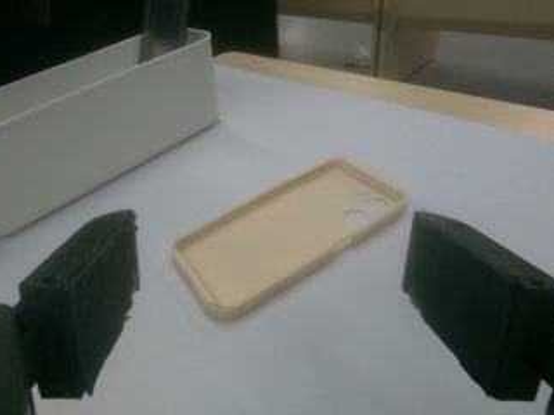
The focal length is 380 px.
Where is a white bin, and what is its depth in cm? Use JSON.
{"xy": [63, 130], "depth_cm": 31.7}
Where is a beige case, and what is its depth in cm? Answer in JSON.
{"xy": [288, 241], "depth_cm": 27.5}
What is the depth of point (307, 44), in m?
2.55
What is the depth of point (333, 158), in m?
0.35
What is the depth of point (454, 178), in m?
0.30
